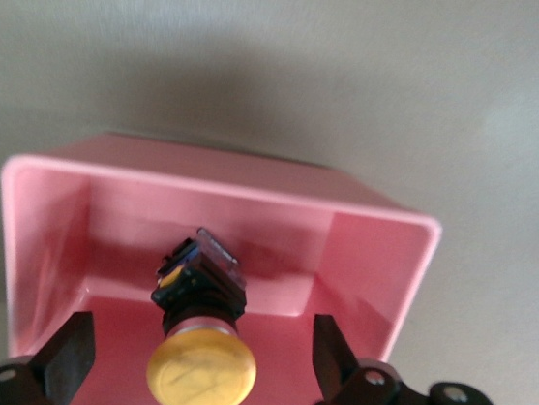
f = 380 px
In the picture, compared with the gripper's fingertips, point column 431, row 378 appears lower.
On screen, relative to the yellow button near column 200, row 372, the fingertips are higher.
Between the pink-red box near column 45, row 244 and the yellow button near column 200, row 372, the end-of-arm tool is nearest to the yellow button.
